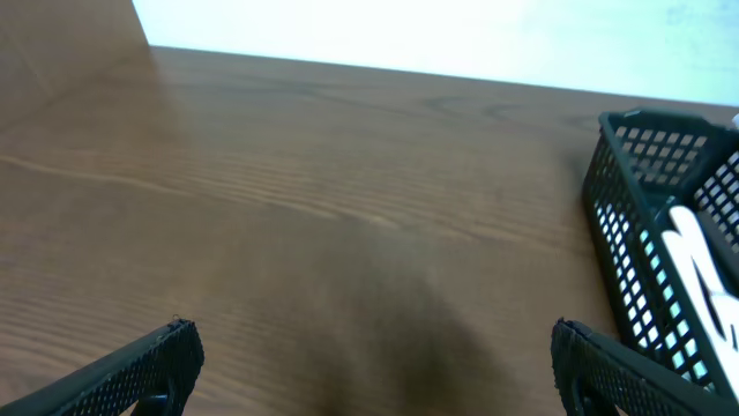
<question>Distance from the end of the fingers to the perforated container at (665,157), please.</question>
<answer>The Euclidean distance from the gripper fingertips to the perforated container is 410 millimeters.</answer>
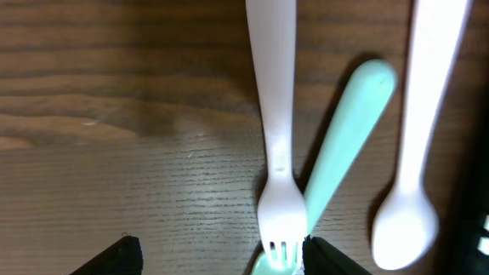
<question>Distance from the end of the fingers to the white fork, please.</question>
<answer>The Euclidean distance from the gripper fingertips to the white fork is 57 millimeters.</answer>
